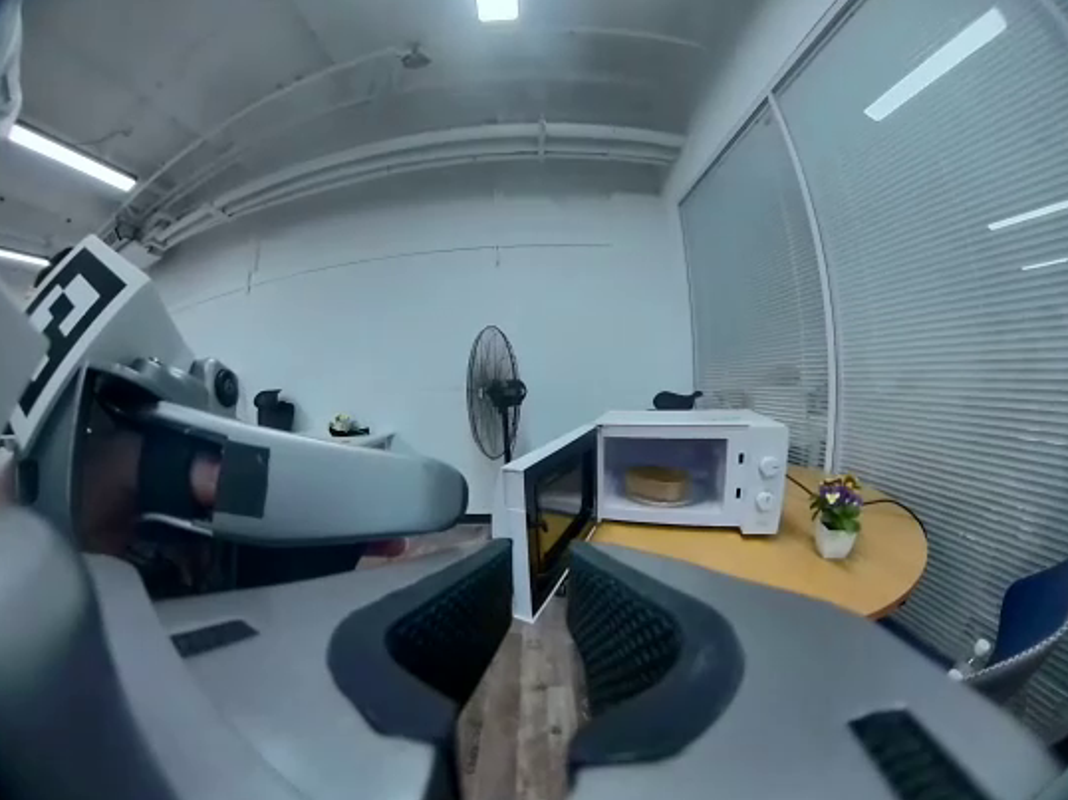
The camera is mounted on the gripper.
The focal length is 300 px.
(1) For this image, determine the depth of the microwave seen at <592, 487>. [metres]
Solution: 0.655m
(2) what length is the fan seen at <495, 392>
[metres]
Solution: 0.846m
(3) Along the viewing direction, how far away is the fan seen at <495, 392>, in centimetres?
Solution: 169.0cm
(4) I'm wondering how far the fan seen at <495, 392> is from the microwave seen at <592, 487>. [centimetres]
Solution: 112.7cm
